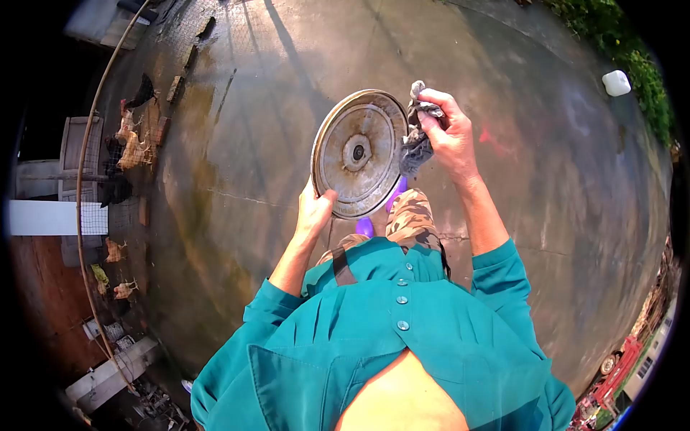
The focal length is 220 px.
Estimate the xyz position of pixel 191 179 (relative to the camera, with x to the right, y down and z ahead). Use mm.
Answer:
(-1146, -239, 1281)

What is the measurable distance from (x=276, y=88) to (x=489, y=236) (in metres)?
1.38

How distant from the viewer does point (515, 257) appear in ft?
0.81

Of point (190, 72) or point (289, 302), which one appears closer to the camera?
point (289, 302)

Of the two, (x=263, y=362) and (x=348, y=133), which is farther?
(x=348, y=133)

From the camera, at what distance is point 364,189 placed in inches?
19.12

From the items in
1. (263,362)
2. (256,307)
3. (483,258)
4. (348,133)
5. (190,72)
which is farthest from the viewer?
(190,72)

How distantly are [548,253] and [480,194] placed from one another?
1599mm

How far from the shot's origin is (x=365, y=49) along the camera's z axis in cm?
110.0

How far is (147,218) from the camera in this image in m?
1.28

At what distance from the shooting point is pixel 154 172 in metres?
1.25

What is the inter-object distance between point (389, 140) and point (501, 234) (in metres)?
0.31

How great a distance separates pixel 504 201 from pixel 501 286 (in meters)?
1.20

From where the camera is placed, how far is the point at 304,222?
13.55 inches

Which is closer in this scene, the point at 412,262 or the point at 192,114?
the point at 412,262

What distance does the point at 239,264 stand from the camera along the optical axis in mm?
1303

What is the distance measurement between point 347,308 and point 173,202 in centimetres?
174.0

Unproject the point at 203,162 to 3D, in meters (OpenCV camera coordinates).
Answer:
(-1.027, -0.355, 1.271)

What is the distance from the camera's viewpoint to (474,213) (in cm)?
27.0

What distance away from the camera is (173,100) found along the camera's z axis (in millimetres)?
1171

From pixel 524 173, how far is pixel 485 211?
127.9 centimetres

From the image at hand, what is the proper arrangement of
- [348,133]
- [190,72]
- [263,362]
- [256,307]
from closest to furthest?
[263,362] < [256,307] < [348,133] < [190,72]

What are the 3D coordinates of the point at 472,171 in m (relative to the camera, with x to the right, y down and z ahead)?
(0.159, -0.054, 0.252)
